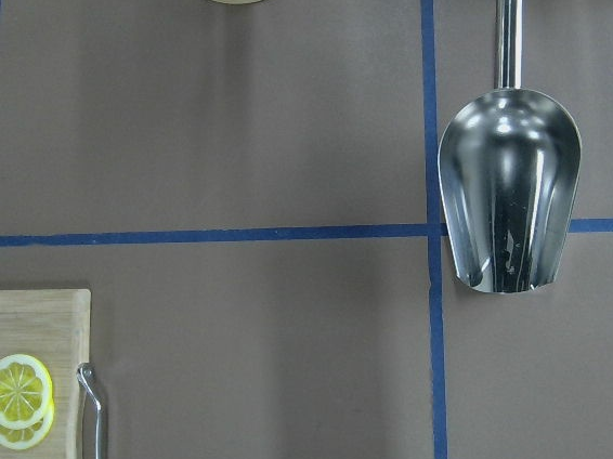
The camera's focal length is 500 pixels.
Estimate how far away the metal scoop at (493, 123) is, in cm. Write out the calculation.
True size ≈ 8.5 cm
Edge pixels: (448, 123), (575, 123)
Size in the image = 575 - 448 = 127 px
Depth = focal length · true size / size in the image = 500 · 8.5 / 127 = 33.5 cm
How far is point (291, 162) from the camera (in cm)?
41.5
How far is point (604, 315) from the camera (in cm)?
36.9
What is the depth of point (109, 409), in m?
0.415
